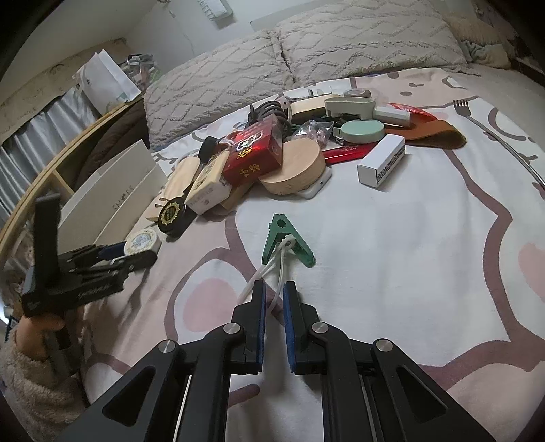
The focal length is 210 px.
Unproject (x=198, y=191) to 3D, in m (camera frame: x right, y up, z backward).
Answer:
(-0.076, 0.043, -0.198)

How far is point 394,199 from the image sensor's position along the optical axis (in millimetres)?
137

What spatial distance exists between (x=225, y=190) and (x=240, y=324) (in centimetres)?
14.3

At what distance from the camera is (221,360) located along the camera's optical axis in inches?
2.38

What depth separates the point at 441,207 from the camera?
0.368 ft

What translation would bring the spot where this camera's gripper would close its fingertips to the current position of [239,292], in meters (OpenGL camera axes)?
(-0.025, -0.003, -0.010)

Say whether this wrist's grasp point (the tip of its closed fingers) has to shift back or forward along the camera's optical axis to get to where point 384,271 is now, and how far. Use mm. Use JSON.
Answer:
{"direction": "back", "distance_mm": 22}

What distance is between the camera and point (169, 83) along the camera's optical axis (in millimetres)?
640

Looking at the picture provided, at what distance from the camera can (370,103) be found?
0.187 meters

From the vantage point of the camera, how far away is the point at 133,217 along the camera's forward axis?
1.114ft

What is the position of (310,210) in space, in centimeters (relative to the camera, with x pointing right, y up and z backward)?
(2.9, 1.9, -16.6)

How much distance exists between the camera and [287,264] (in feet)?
0.460

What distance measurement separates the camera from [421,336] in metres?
0.075

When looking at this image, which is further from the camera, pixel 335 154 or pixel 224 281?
pixel 335 154

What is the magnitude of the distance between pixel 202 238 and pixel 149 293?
0.081 m

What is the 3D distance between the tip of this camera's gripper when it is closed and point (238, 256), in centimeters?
4.7

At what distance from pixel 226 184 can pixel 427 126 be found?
22.7 centimetres

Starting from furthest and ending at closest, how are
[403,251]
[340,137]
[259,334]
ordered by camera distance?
[340,137]
[403,251]
[259,334]

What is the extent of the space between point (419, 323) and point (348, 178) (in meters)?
0.134

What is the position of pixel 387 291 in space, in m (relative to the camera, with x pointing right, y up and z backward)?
(0.061, -0.031, -0.099)

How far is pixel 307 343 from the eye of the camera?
0.073 meters

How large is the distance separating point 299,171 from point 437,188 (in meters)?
0.116

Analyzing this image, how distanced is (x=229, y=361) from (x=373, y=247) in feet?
0.337

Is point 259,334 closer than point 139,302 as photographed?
Yes

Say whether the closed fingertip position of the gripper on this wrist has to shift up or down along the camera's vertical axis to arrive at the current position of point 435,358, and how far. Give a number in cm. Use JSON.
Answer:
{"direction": "down", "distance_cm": 2.2}

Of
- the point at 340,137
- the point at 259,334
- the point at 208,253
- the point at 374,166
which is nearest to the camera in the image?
the point at 259,334

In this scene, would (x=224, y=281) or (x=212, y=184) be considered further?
(x=212, y=184)
